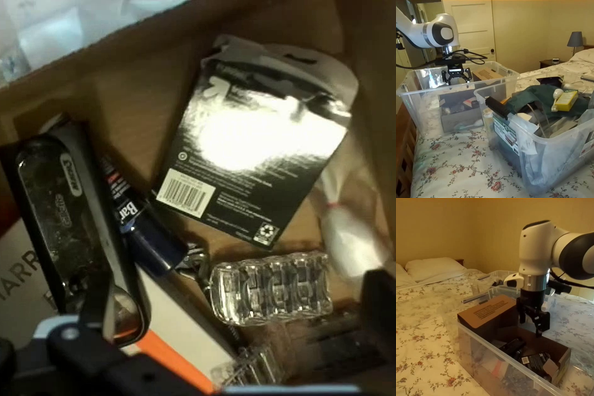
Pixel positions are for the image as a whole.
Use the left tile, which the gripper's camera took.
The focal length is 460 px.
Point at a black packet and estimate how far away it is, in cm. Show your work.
Position in the image: (245, 150)
Opposite edges: (222, 231), (294, 46)
Apparent span = √((294 − 222)² + (231 − 46)²) = 199 px
True span ≈ 12.6 cm
Depth = focal length × true span / apparent span = 460 × 12.6 / 199 = 29.1 cm
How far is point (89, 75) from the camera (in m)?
0.303
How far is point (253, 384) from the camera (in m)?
0.343
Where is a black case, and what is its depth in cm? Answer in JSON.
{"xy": [69, 231], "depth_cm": 28.7}
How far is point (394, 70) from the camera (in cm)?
23.8
